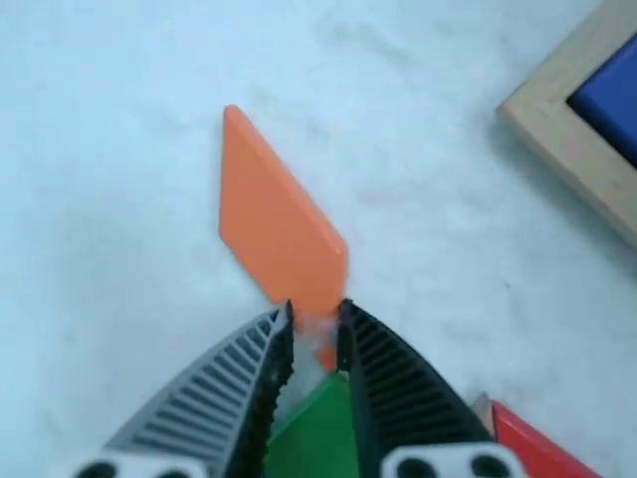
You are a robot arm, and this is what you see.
| Euclidean distance the tray at (557, 129) to the orange parallelogram at (277, 221) | 70 millimeters |
| the orange parallelogram longest visible dimension | 49 millimeters |
